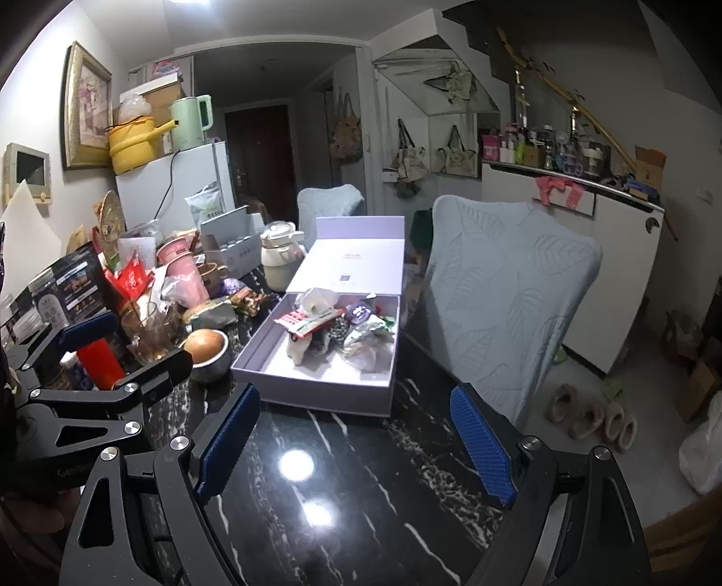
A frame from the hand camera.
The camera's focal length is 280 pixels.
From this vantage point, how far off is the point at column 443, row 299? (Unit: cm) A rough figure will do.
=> 68
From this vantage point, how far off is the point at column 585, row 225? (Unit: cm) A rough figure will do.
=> 100
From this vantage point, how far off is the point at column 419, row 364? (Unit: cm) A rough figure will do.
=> 43
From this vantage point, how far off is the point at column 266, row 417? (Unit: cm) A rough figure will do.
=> 35
